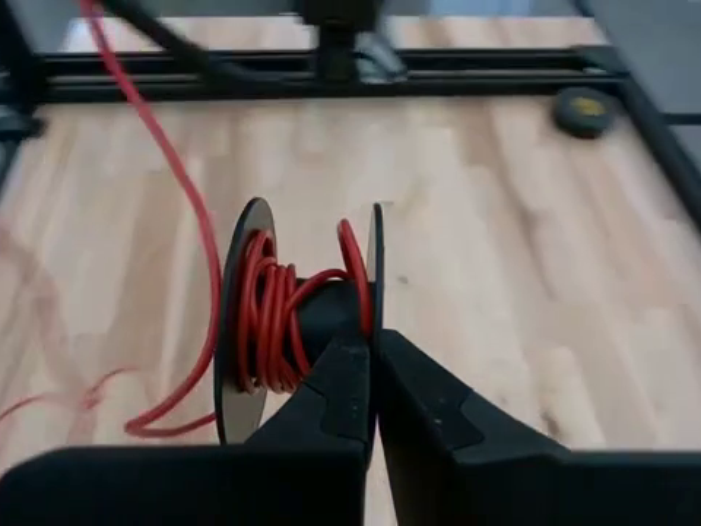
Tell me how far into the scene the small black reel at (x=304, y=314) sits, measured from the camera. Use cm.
12.3 centimeters.
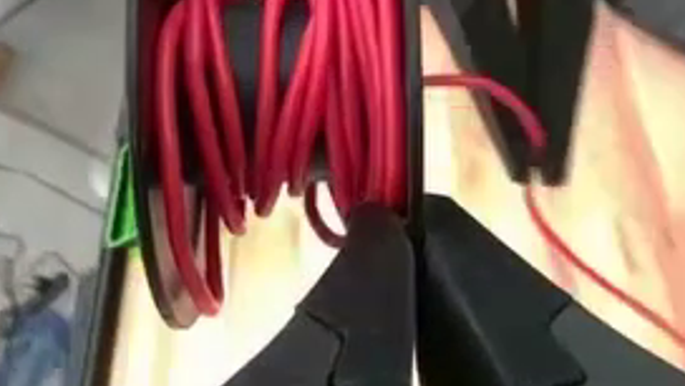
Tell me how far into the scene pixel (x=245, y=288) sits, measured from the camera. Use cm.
66.8 centimeters.
